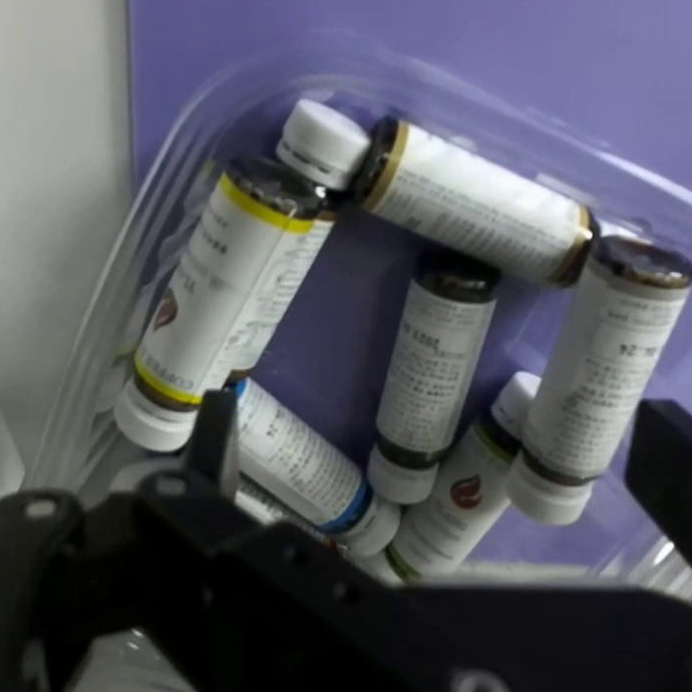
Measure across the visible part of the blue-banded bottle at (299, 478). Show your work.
Real size: about 2.4 cm
Endpoints: (282, 501), (329, 443)
Size in the image = sqrt((329 - 282)^2 + (501 - 443)^2) = 75 px
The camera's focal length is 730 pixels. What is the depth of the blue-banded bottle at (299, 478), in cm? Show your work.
Depth = focal length * real size / size in the image = 730 * 2.4 / 75 = 23.4 cm
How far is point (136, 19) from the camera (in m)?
0.184
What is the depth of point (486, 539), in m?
0.265
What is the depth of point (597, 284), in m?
0.177
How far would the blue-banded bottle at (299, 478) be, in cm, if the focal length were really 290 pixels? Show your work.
Depth = focal length * real size / size in the image = 290 * 2.4 / 75 = 9.3 cm
